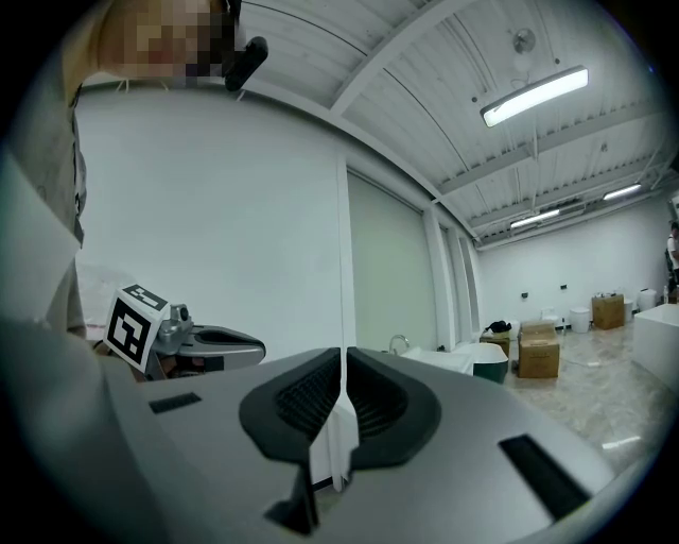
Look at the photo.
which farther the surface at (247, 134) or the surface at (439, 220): The surface at (439, 220).
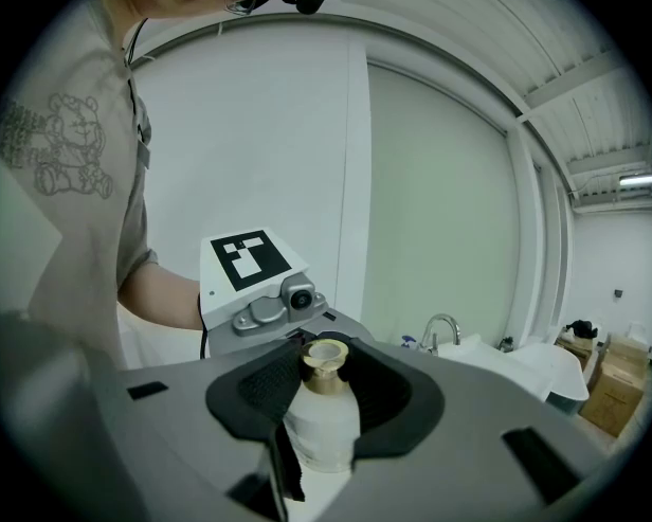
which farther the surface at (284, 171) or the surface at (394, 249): The surface at (394, 249).
